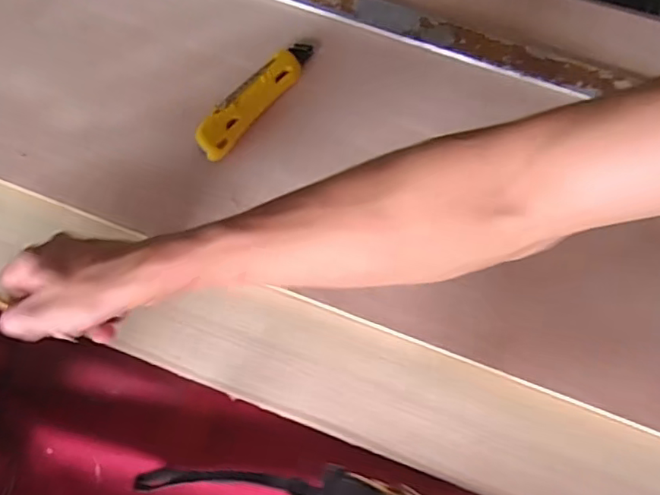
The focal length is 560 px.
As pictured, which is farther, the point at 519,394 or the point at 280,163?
the point at 280,163

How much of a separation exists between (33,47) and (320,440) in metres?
0.47

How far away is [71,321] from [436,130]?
1.113 ft

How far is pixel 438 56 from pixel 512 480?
1.231ft

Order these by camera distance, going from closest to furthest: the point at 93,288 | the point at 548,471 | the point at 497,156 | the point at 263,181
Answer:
the point at 497,156, the point at 93,288, the point at 548,471, the point at 263,181

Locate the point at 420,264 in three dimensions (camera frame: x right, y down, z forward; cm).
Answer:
(5.2, 1.0, 32.0)

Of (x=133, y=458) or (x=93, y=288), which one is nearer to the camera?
(x=93, y=288)

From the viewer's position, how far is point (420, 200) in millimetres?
299

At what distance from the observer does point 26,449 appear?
16.63 inches

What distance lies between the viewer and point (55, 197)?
485 millimetres

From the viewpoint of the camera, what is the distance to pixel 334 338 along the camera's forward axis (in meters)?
0.44

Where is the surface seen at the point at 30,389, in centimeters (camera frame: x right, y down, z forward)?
(-22.9, 10.9, 42.2)

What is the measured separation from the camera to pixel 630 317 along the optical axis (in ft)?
1.44

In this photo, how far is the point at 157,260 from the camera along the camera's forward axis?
0.33 m

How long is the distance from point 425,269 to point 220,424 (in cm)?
21.2

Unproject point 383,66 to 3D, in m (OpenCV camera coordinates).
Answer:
(0.052, -0.174, 0.535)

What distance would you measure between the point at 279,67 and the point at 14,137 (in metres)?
0.25

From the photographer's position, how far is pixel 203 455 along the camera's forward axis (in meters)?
0.41

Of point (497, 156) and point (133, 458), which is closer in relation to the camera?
point (497, 156)

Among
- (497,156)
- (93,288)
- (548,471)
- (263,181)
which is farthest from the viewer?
(263,181)

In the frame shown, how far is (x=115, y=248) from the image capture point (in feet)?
1.20

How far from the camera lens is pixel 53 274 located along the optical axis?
33.9cm

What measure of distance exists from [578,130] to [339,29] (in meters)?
0.35
